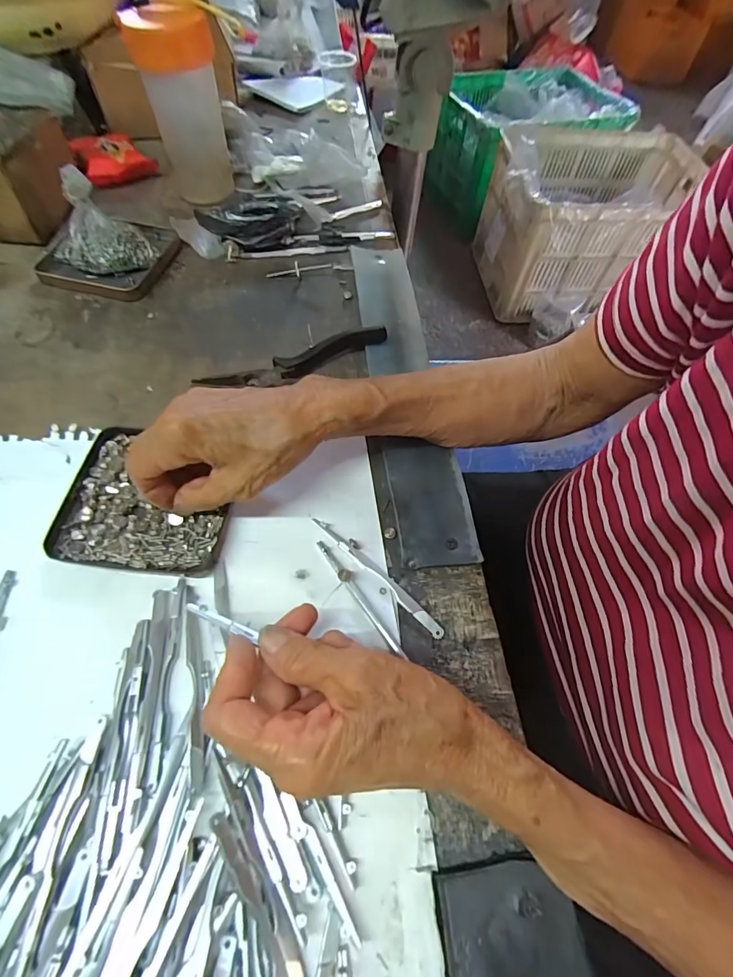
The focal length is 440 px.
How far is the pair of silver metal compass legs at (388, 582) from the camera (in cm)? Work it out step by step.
Edges: (315, 518), (442, 639)
Actual span ≈ 10.5 cm
Span in pixels = √((442 - 315)² + (639 - 518)²) = 175 px
Depth = focal length · actual span / span in pixels = 440 · 10.5 / 175 = 26.4 cm
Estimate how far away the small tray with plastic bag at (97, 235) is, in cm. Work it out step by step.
Edges: (60, 170), (181, 248)
Actual span ≈ 12.5 cm
Span in pixels = √((181 - 60)² + (248 - 170)²) = 144 px
Depth = focal length · actual span / span in pixels = 440 · 12.5 / 144 = 38.2 cm
